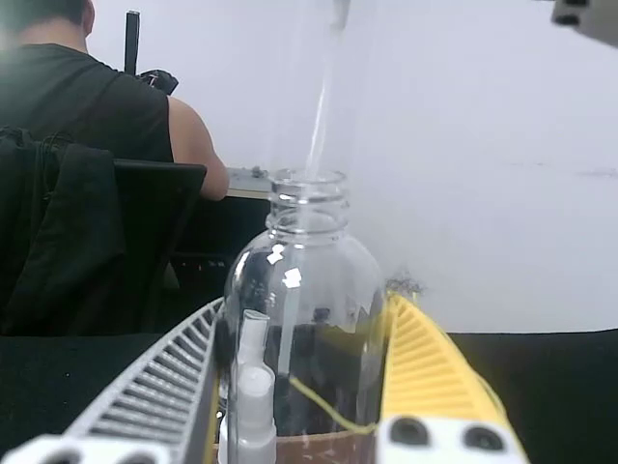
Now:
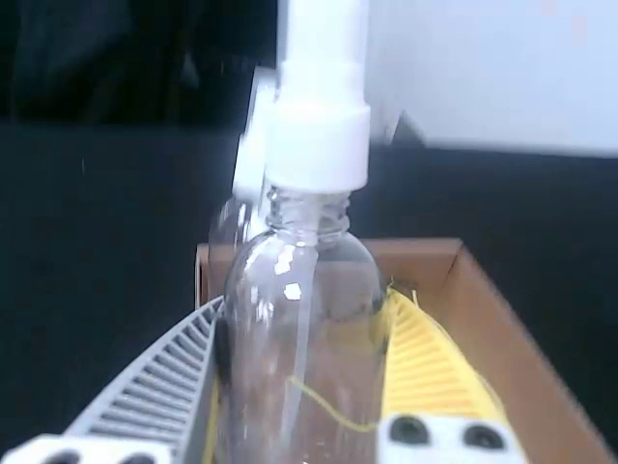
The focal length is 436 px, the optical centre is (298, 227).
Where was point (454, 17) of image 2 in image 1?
[403, 222]
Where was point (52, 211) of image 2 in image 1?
[29, 419]
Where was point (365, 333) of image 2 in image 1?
moved
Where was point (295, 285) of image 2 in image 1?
moved
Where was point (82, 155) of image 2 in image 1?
[64, 360]
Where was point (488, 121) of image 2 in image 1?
[447, 309]
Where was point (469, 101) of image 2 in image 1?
[427, 291]
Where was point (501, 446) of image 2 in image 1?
on the gripper
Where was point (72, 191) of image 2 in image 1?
[51, 398]
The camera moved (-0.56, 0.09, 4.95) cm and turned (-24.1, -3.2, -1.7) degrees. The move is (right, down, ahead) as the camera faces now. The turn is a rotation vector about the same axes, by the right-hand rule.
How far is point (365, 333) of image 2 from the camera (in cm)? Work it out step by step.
Match in image 1: it moved, so can't triangulate
Estimated depth ≈ 10.3 cm
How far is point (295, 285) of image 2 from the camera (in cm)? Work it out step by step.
Match in image 1: it moved, so can't triangulate
Estimated depth ≈ 10.0 cm
